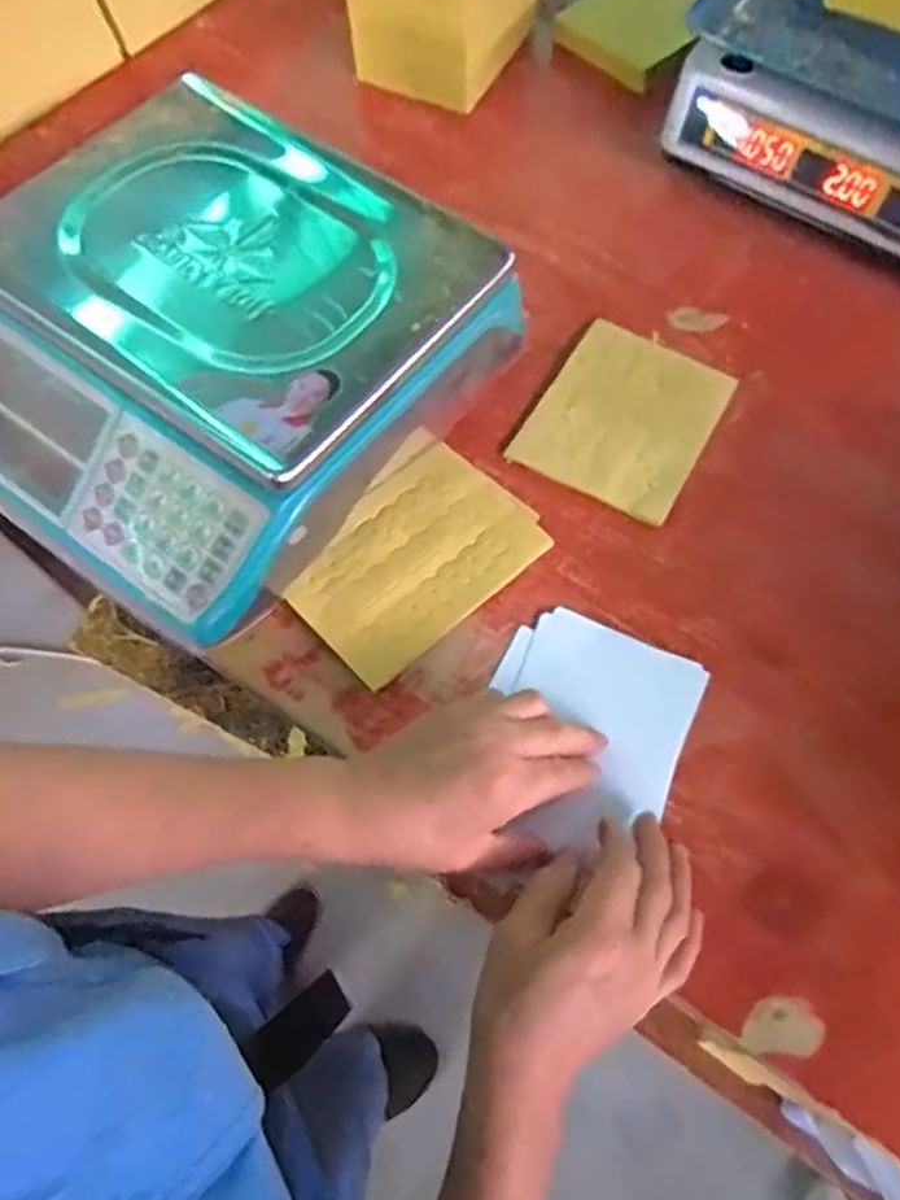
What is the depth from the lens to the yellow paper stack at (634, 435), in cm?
56.1
